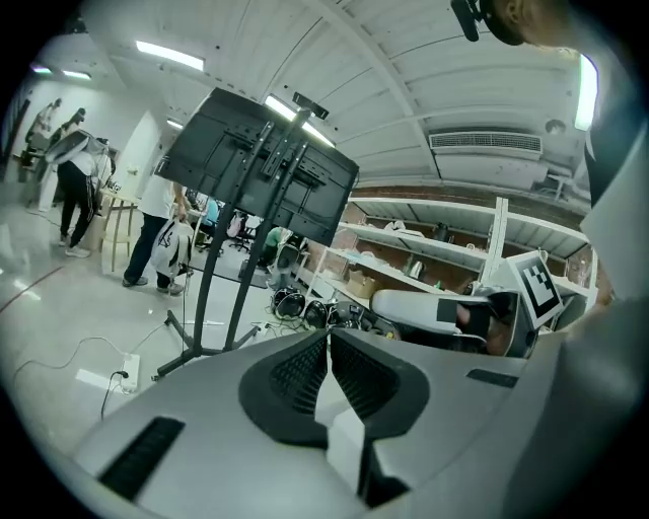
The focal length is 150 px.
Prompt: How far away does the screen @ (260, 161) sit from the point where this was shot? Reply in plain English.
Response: Roughly 0.81 m from the viewpoint.

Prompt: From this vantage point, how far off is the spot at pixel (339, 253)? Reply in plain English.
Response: It's about 2.50 m away.

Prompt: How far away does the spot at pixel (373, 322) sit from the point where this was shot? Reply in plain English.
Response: About 2.25 m.

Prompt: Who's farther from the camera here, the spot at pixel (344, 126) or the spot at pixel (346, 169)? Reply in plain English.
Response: The spot at pixel (344, 126) is further away.

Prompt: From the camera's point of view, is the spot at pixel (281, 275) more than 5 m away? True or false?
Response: False

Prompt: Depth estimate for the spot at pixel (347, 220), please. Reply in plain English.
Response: The depth is 3.42 m.

